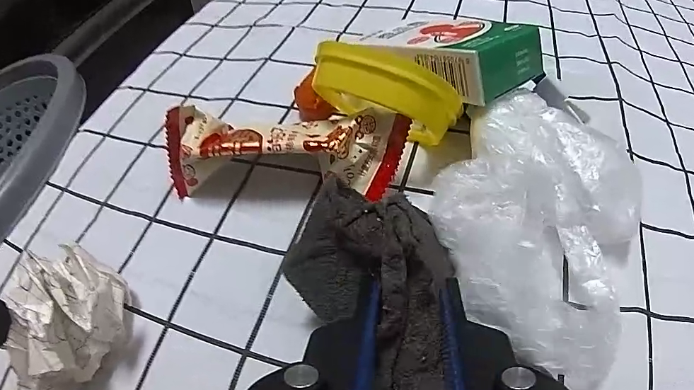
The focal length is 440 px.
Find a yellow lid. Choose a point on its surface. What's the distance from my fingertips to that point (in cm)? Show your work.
Where the fingertips would meet: at (411, 314), depth ≈ 12.9 cm
Yellow lid: at (355, 76), depth ≈ 17.3 cm
Ahead = object depth - fingertip depth = 17.3 - 12.9 = 4.4 cm
Right of the fingertips ≈ -2.2 cm
Down from the fingertips ≈ -8.5 cm
Straight-line distance = √(ahead² + right² + down²) = √(4.4² + (-2.2)² + (-8.5)²) = 9.8 cm
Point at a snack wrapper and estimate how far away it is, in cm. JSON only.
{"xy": [359, 150], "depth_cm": 18.6}
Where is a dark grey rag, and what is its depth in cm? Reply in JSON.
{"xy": [351, 236], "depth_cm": 12.8}
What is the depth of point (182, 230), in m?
0.186
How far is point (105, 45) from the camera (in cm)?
53.6
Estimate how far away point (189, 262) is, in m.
0.175
